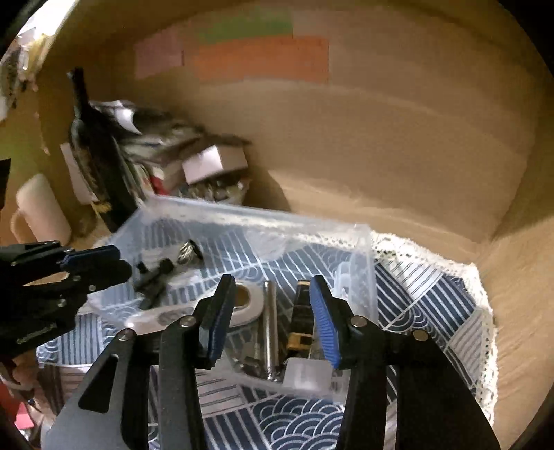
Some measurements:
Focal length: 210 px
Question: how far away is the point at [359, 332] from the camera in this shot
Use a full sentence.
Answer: The distance from the camera to the point at [359, 332] comes out to 7.1 centimeters.

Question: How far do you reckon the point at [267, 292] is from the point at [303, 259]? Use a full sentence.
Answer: The estimated distance from the point at [303, 259] to the point at [267, 292] is 7.5 centimeters.

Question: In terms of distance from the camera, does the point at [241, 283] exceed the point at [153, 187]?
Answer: no

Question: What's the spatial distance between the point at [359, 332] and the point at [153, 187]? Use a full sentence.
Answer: The distance from the point at [359, 332] to the point at [153, 187] is 33.6 centimeters.

